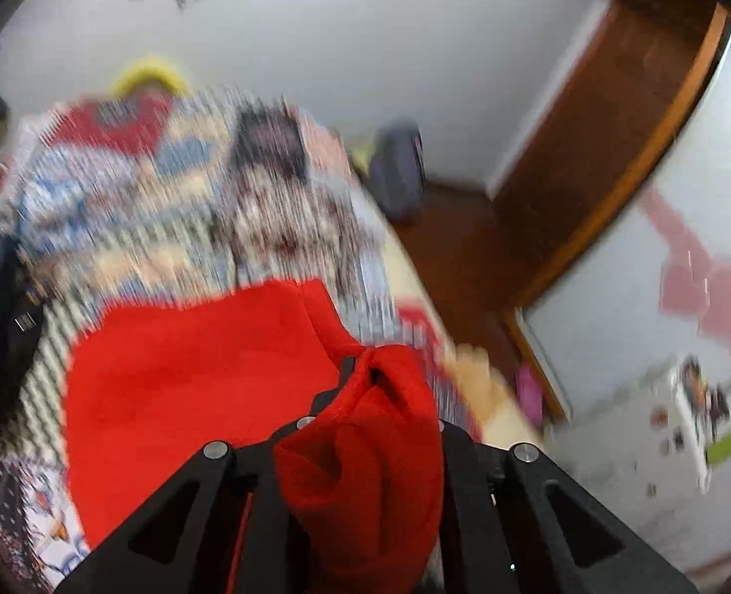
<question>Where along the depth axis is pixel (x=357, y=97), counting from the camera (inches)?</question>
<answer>Around 45.1 inches.</answer>
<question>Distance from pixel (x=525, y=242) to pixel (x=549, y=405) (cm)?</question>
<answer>My estimate is 103.2 centimeters.</answer>
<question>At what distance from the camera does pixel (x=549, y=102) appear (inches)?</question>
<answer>50.7 inches from the camera.</answer>
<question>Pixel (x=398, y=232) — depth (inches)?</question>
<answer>Maybe 51.4 inches.</answer>
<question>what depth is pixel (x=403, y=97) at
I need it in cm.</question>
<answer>It's about 119.7 centimeters away.</answer>
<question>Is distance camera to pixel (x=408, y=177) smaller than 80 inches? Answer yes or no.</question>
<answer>Yes</answer>
